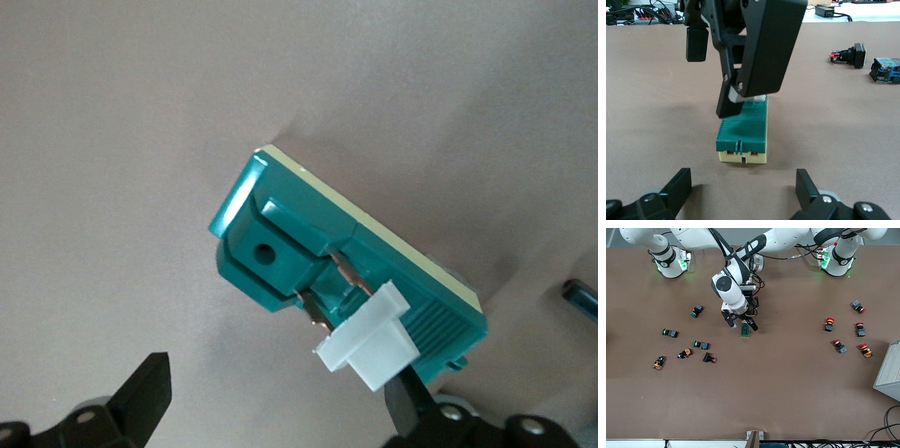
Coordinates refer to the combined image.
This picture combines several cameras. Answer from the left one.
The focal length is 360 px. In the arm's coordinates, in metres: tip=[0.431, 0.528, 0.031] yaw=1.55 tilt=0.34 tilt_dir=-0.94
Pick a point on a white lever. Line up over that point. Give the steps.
White lever: pixel (368, 343)
Spot straight below the gripper: (297, 317)
Gap right in the picture ≈ 0.040 m
Gap up in the picture ≈ 0.027 m (as if seen from straight overhead; perspective puts the point's pixel below the landing spot)
Picture right, in the arm's axes = (cos(yaw), sin(yaw)) = (cos(1.55), sin(1.55)) = (0.021, 1.000)
Picture up, in the arm's axes = (-sin(yaw), cos(yaw)) = (-1.000, 0.021)
Move = gap right × picture right + gap up × picture up = 0.040 × (0.021, 1.000) + 0.027 × (-1.000, 0.021) = (-0.026, 0.041) m
Goal = tip + move = (0.431, 0.528) + (-0.026, 0.041) = (0.405, 0.569) m
Length of the move = √((-0.026)² + 0.041²) = 0.049 m
Lined up to begin with (within 0.02 m)? 0.049 ≥ 0.02, so no
